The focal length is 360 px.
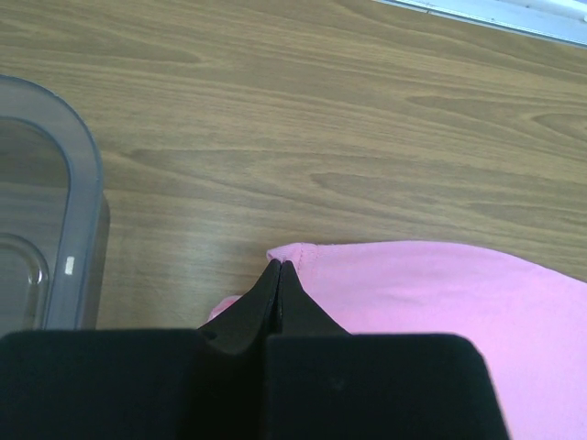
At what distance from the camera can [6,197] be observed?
8.51 inches

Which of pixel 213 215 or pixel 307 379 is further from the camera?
pixel 213 215

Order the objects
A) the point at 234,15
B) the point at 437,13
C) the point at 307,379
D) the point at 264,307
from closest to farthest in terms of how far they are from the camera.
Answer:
the point at 307,379
the point at 264,307
the point at 234,15
the point at 437,13

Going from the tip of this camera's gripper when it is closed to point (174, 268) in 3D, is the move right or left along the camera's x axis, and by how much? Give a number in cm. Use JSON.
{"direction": "left", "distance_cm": 7.0}

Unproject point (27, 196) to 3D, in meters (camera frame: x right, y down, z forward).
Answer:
(-0.165, -0.018, 0.218)

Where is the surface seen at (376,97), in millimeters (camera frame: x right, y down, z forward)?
(57, -90, 253)

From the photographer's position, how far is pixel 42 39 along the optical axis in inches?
9.06

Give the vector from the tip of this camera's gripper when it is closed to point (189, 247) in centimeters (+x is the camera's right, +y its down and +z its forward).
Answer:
(-6.2, -0.2, 7.8)

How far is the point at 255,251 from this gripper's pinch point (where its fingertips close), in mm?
85

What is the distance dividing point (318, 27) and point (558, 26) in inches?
7.60

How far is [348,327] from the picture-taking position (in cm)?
22.5

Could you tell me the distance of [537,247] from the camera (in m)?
0.256

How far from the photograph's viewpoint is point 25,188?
0.218 meters

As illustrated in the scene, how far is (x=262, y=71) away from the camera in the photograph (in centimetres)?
24.6

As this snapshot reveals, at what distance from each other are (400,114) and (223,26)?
138 mm

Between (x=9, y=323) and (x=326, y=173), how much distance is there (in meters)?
0.213

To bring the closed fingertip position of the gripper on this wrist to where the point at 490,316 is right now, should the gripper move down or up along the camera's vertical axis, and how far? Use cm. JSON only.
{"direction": "down", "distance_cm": 4.6}

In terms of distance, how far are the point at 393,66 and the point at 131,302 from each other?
0.785ft

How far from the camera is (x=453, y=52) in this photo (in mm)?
265

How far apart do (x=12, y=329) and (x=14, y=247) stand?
0.160 feet

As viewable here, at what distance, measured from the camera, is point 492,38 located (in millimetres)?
270

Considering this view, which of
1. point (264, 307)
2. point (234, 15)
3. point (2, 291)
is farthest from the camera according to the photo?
point (234, 15)

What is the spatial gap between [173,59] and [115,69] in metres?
0.038

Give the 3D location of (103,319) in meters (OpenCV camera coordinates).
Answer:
(-0.117, 0.057, 0.216)

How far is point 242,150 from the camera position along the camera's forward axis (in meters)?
0.238

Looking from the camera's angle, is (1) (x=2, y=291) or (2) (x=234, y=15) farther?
(2) (x=234, y=15)

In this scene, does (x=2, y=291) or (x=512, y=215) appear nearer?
(x=2, y=291)
